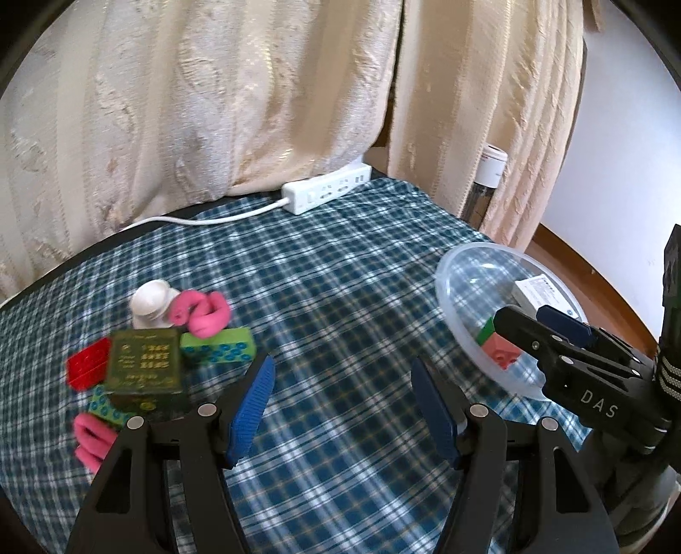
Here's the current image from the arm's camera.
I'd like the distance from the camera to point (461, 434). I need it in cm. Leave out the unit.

6.6

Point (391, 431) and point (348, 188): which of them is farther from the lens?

point (348, 188)

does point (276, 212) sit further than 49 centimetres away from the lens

No.

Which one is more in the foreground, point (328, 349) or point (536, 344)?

point (536, 344)

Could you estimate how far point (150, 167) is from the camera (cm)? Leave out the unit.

27.1

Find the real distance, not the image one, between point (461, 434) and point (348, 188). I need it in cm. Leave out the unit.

43.8

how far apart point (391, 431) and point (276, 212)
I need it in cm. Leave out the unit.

33.5

